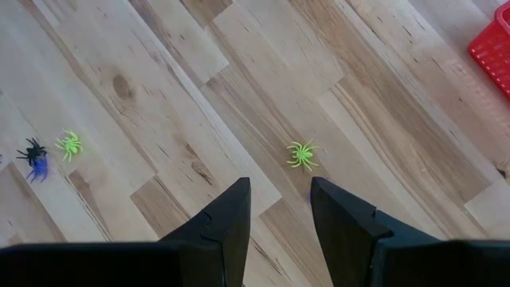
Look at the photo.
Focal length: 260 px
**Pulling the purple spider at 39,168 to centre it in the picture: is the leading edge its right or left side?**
right

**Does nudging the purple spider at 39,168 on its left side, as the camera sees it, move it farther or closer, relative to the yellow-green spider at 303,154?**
closer

